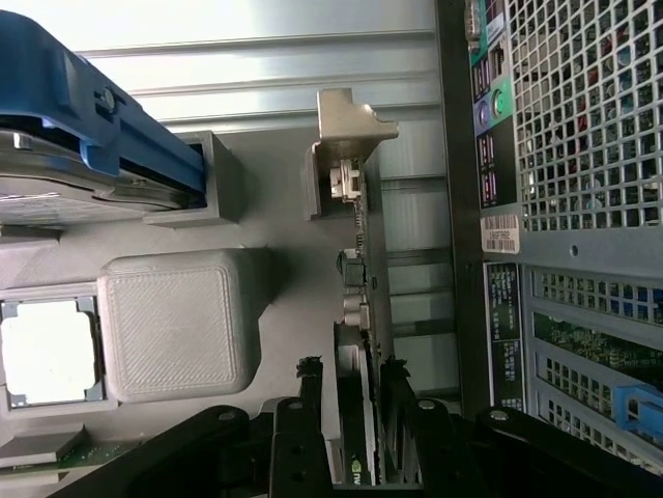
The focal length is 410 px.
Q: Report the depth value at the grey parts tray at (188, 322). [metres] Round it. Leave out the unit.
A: 0.08
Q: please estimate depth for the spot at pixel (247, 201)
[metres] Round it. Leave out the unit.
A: 0.22
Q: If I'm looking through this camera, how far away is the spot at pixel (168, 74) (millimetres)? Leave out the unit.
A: 216
